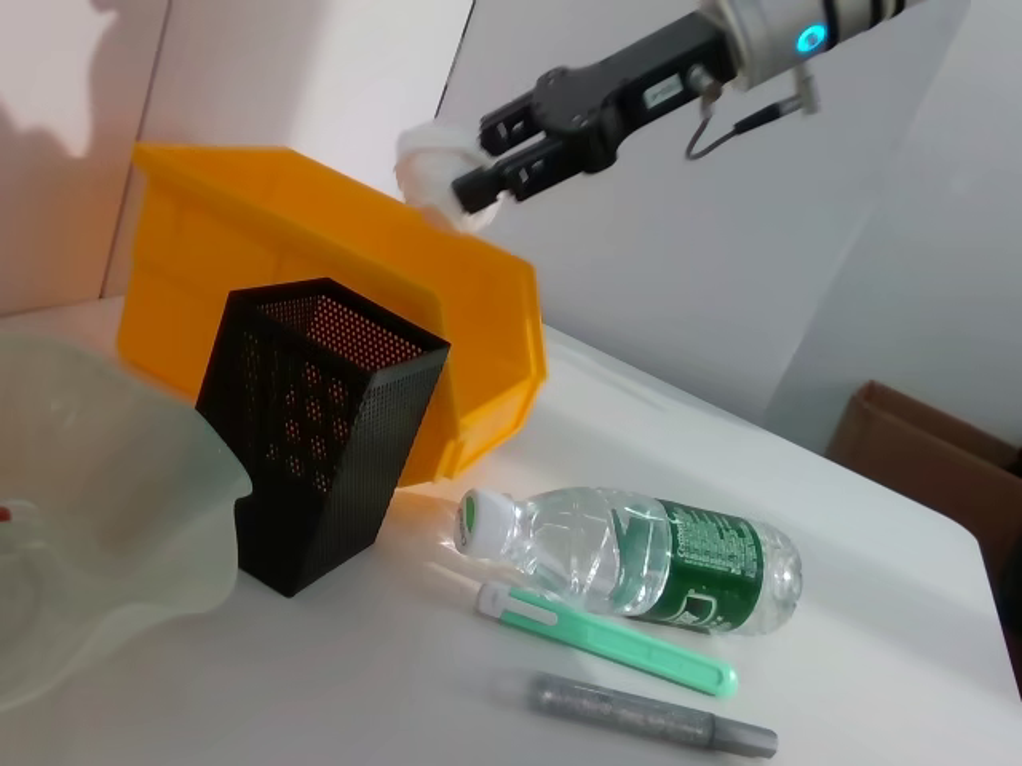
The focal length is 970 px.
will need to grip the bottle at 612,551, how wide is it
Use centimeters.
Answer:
About 5.8 centimeters
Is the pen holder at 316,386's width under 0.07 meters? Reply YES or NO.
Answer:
NO
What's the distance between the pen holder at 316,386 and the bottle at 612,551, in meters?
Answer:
About 0.166 meters
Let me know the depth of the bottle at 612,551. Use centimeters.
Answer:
About 45.6 centimeters
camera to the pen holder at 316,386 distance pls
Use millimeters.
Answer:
About 374 millimeters
